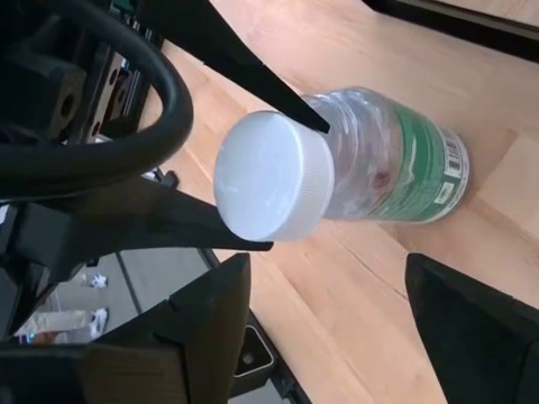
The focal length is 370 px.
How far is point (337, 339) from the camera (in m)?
0.272
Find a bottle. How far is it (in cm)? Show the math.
Position in the image: (380, 170)
Opposite edges: (331, 93), (347, 219)
Apparent size = √((347 − 331)² + (219 − 93)²) = 127 px
Actual size ≈ 5.5 cm
Depth = focal length × actual size ÷ apparent size = 370 × 5.5 ÷ 127 = 16.0 cm
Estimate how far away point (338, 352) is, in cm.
27.1
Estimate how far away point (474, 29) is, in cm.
21.3
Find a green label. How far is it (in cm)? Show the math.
Position in the image: (431, 183)
Opposite edges: (413, 221), (436, 126)
Apparent size = √((436 − 413)² + (221 − 126)²) = 98 px
Actual size ≈ 5.0 cm
Depth = focal length × actual size ÷ apparent size = 370 × 5.0 ÷ 98 = 18.9 cm
